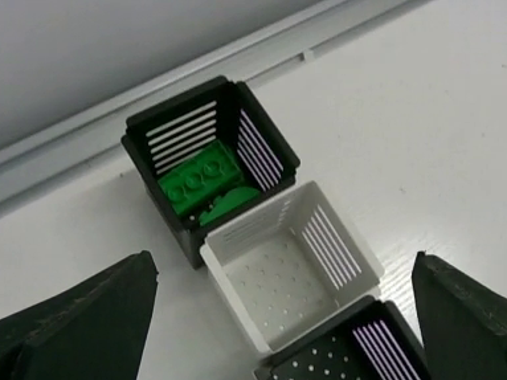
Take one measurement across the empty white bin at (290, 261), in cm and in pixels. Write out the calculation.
Physical size ~ 8.5 cm
Edge pixels: (226, 302), (351, 227)
Size in the image = sqrt((351 - 226)**2 + (302 - 227)**2) = 146 px
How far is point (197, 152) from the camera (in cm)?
39.3
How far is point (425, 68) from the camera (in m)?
0.49
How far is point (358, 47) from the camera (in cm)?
48.4
